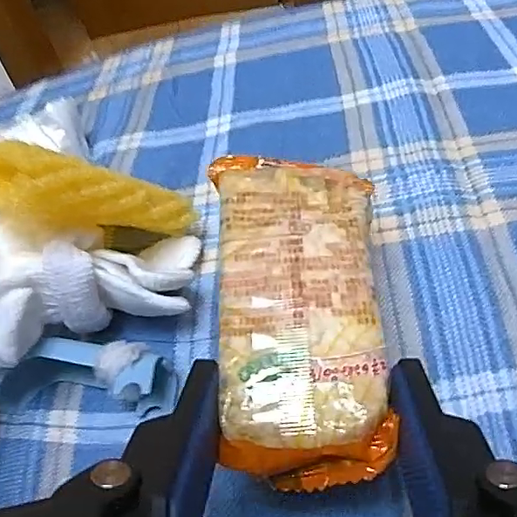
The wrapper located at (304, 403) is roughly 37 mm across.
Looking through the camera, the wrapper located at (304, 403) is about 107 mm away.
